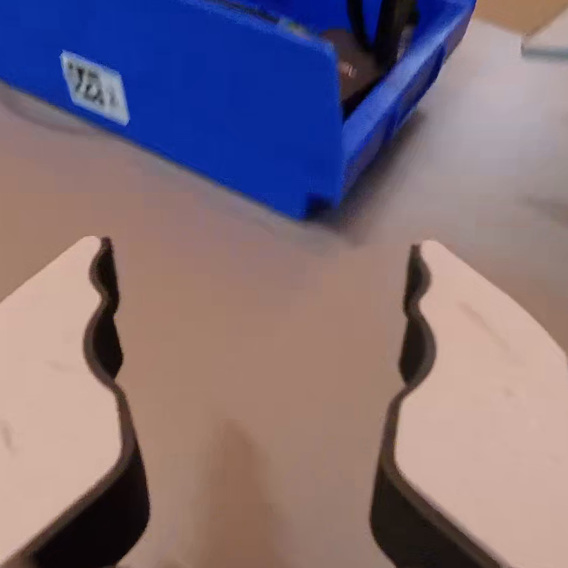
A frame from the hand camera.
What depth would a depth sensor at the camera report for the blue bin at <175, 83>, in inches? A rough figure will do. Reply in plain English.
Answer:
The blue bin at <175, 83> is at a depth of 10 in.
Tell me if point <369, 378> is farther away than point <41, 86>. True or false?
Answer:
False.
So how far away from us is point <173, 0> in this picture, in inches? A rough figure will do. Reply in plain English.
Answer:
The camera sees point <173, 0> at a depth of 9 in.
